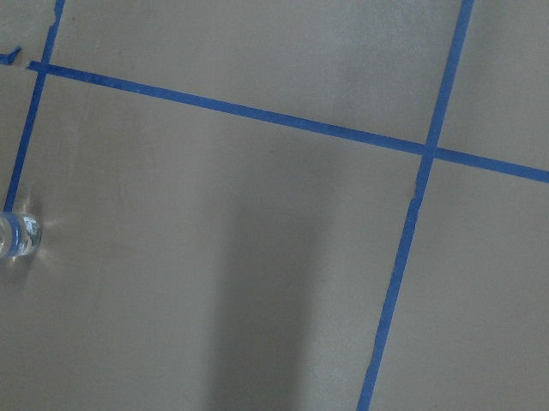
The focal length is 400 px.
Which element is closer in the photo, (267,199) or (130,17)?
(267,199)

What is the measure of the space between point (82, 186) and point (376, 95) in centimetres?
30.8

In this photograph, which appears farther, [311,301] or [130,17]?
[130,17]

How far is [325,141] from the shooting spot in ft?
1.235

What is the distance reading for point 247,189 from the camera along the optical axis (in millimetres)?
386

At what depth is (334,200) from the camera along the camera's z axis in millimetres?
374

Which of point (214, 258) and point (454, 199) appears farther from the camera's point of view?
point (214, 258)

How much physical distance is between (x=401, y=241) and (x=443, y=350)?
104mm

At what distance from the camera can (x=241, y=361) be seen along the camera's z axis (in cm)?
38.3

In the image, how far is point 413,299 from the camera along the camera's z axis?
0.361 meters

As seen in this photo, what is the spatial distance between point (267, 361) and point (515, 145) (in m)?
0.302

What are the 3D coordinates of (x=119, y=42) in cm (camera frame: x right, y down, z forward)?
(-16.1, -16.8, 40.9)

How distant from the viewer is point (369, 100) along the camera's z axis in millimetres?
371

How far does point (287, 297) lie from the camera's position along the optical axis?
378mm

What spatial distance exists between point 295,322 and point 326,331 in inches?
1.18

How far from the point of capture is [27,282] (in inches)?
16.45

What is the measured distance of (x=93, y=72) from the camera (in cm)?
41.3

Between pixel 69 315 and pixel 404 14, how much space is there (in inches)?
17.53

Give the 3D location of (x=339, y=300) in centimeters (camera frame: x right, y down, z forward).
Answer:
(6.0, 9.0, 37.1)

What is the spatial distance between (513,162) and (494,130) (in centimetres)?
3.3

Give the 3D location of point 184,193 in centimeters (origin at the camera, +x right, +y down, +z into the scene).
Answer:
(-9.1, -1.1, 39.5)
